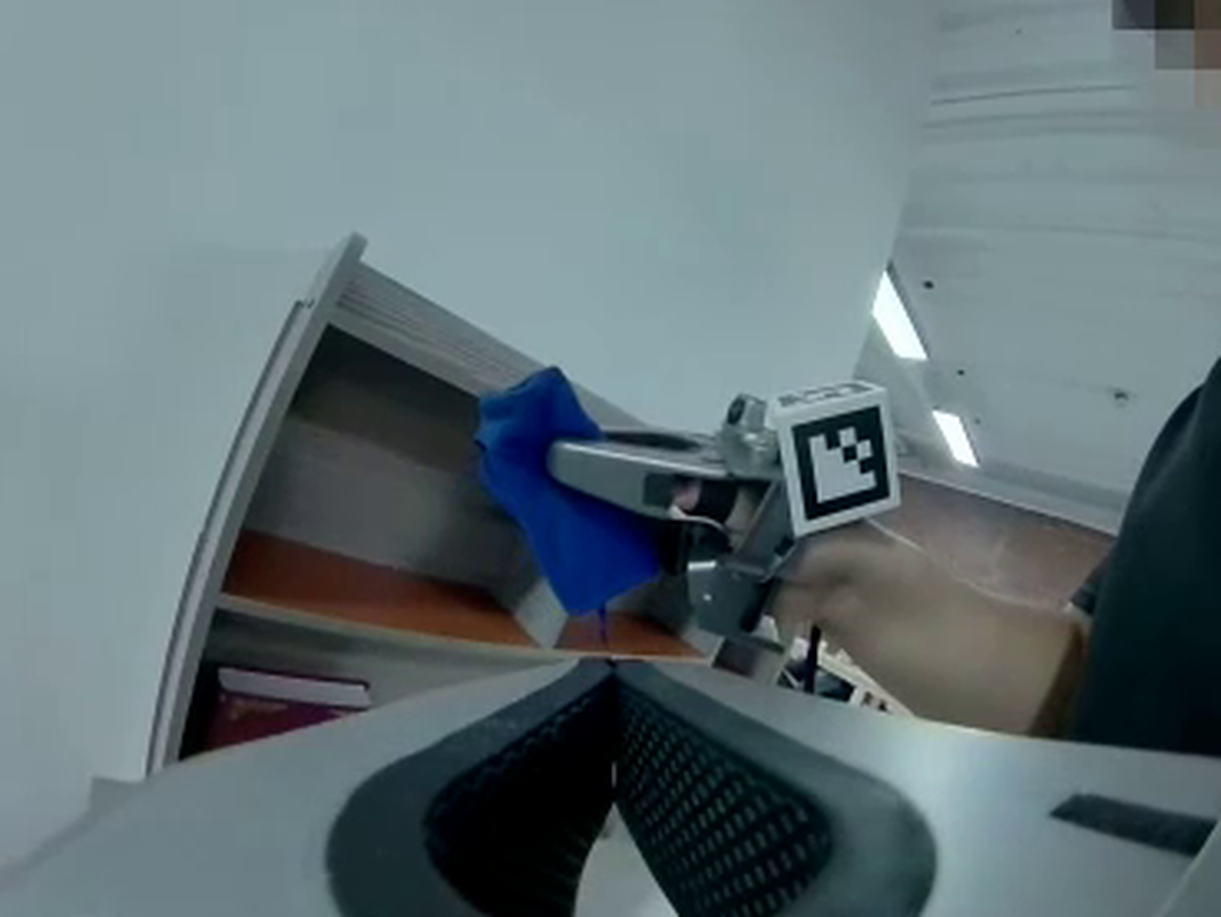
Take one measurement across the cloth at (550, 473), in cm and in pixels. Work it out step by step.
True size ≈ 14.2 cm
Endpoints: (504, 391), (619, 596)
Size in pixels = sqrt((619 - 504)^2 + (596 - 391)^2) = 235 px
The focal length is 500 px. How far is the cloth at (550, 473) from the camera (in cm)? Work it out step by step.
Depth = focal length * true size / size in pixels = 500 * 14.2 / 235 = 30.2 cm
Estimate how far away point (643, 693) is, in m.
0.094
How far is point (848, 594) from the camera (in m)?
0.263
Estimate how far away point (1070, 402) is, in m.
2.748
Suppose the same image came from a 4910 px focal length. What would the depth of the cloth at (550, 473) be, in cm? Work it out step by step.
Depth = focal length * true size / size in pixels = 4910 * 14.2 / 235 = 296.7 cm
